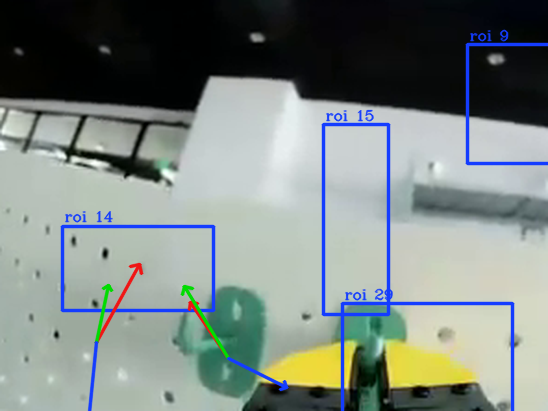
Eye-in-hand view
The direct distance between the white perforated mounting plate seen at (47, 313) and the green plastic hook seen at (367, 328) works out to 16.8 cm.
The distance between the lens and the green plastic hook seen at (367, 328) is 12.9 cm.
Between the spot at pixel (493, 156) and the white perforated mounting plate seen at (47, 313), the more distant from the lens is the spot at pixel (493, 156).
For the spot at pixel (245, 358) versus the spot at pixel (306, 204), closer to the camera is the spot at pixel (245, 358).
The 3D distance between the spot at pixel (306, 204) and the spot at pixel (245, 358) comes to 268.2 cm.
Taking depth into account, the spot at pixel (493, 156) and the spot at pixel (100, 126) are 422.2 cm apart.
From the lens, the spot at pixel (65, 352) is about 17.4 cm away.
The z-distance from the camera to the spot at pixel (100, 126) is 441.2 cm.
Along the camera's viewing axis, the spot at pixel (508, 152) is 238.5 cm out.
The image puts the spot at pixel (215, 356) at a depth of 14.9 cm.
